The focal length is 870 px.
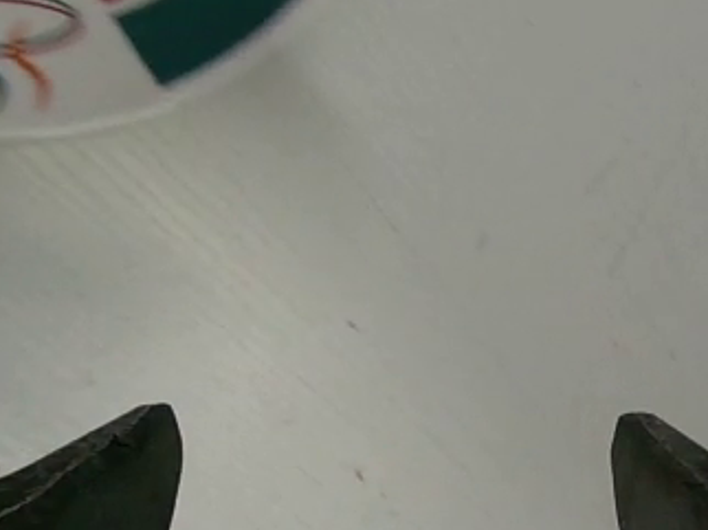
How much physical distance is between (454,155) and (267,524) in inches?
4.75

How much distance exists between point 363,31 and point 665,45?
0.125 metres

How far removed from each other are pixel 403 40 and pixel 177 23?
0.245 feet

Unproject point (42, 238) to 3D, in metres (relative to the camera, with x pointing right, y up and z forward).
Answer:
(-0.070, 0.006, 0.202)

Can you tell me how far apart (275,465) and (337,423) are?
0.072 feet

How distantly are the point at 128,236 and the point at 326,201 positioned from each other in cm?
5.5

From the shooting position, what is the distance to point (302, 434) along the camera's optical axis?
0.245m

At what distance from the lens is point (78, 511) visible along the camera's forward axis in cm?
11.1

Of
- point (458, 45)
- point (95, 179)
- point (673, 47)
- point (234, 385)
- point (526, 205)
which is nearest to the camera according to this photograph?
point (95, 179)

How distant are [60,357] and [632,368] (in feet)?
0.680

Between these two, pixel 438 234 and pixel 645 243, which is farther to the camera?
pixel 645 243

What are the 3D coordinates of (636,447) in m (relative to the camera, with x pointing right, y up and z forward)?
(0.044, -0.028, 0.129)

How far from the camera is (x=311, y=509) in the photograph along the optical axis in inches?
9.83

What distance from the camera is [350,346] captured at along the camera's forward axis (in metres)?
0.250

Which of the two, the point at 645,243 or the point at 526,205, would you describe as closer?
the point at 526,205

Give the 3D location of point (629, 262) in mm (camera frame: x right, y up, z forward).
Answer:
(100, 1, 309)

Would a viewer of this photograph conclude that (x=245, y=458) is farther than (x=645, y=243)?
No

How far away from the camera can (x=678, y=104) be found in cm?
31.0

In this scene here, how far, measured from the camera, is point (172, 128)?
0.703 ft

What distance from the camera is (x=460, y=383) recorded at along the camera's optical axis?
27.4 centimetres

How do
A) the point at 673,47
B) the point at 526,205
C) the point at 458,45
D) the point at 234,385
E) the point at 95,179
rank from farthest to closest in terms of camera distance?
the point at 673,47 → the point at 526,205 → the point at 458,45 → the point at 234,385 → the point at 95,179

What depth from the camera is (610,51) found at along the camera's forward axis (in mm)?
288

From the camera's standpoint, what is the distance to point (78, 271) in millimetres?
207
